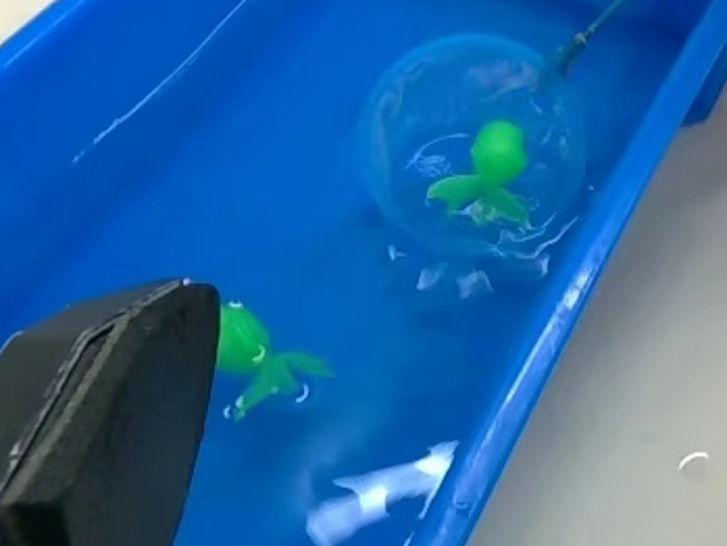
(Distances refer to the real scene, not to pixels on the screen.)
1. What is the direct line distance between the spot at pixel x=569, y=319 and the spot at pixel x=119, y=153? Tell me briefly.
0.174 m
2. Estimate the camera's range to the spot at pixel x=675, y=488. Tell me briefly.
Approximately 0.231 m.
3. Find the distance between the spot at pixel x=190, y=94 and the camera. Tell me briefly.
Close to 0.309 m.
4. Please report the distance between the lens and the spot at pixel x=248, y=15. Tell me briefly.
Approximately 0.323 m.
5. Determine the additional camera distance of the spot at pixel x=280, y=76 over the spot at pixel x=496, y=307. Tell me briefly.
0.080 m more distance.
